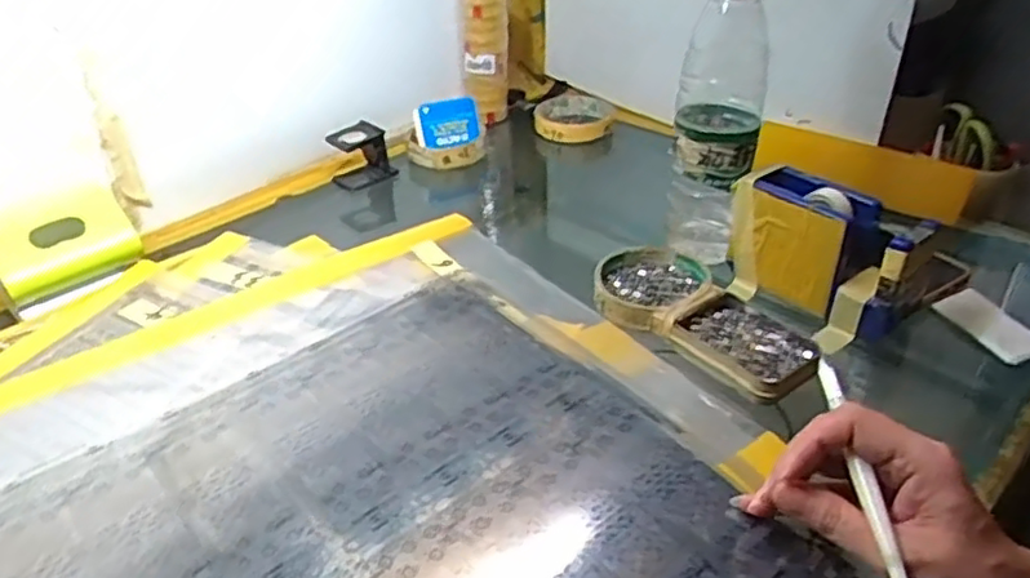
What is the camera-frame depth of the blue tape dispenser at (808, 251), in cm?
55.8
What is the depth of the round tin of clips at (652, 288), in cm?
57.2
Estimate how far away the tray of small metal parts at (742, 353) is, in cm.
51.3
